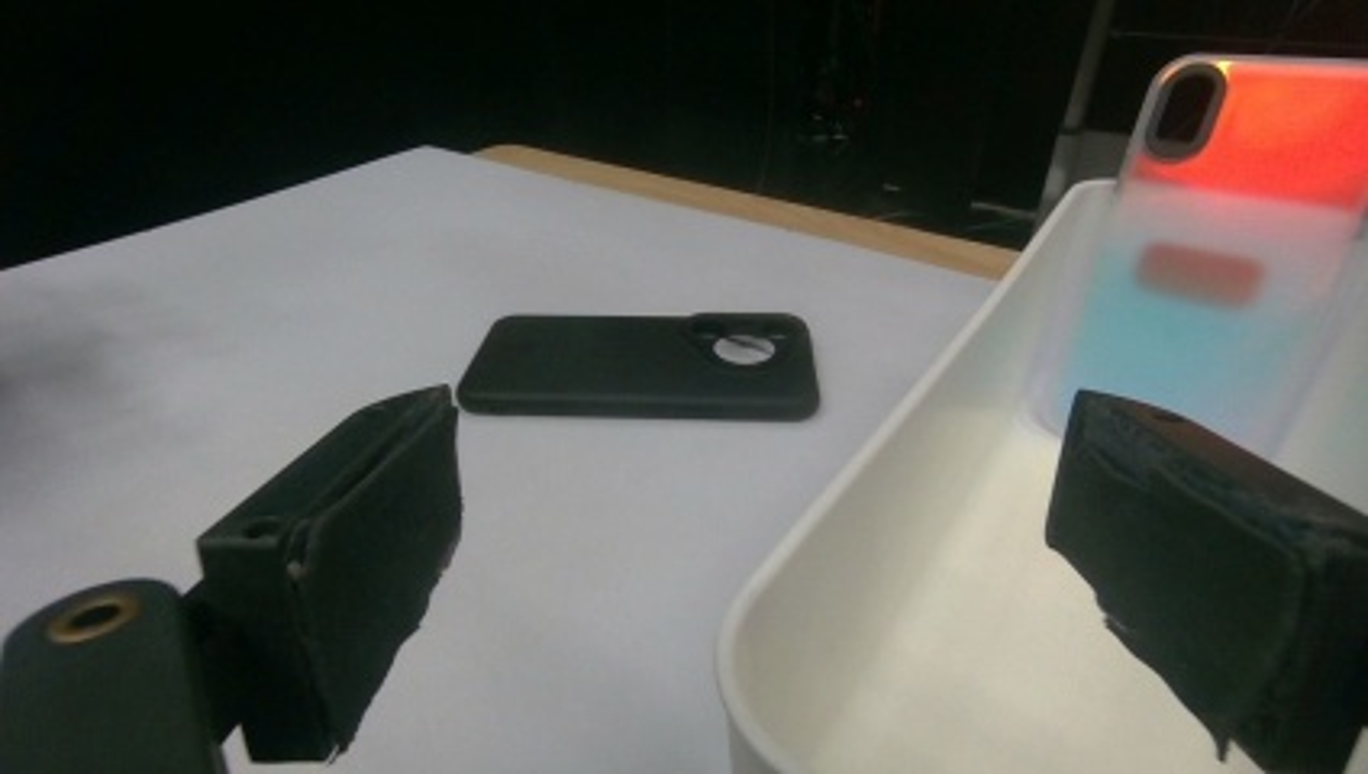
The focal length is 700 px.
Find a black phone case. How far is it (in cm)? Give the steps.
Pixel: (643, 369)
Edge pixels: (469, 367), (814, 367)
Size in pixels = 814 - 469 = 345 px
Real size ≈ 16.1 cm
Distance from the camera = focal length * real size / size in pixels = 700 * 16.1 / 345 = 32.7 cm
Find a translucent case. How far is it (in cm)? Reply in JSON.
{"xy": [1205, 243], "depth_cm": 25.6}
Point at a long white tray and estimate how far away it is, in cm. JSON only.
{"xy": [901, 630], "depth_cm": 21.1}
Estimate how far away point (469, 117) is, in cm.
146.2
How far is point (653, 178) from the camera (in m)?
0.640
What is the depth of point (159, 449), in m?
0.302
